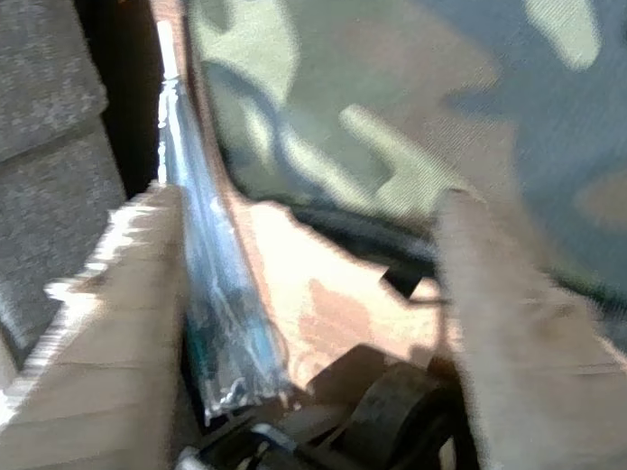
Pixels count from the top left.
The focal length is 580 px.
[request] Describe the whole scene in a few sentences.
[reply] Two pale, blurry gripper fingers reach in from the lower left and lower right over a sunlit, tan surface. Between and around them are a long, shiny clear plastic package, a camouflage-patterned fabric item at the upper right, and some dark objects at the bottom. A grey textured surface runs along the left side.
[request] Determine whether the spot at pixel (625, 252) or the spot at pixel (154, 125) is closer to the camera. Reply in plain English.
[reply] the spot at pixel (625, 252)
[request] What's farther from the viewpoint: the spot at pixel (88, 105) or the spot at pixel (448, 58)? Reply in plain English.
[reply] My answer is the spot at pixel (88, 105).
[request] Please give distance of the spot at pixel (286, 381) from the bag at pixel (448, 78). Reply in plain English.
[reply] Roughly 0.673 m in a straight line.
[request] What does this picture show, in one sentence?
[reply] A gripper's two fingers are held over a tan surface with a long clear plastic package, camouflage fabric and some dark items.
[request] Would you say the bag at pixel (448, 78) sits under 0.6 m away from the camera? Return a boolean.
[reply] true
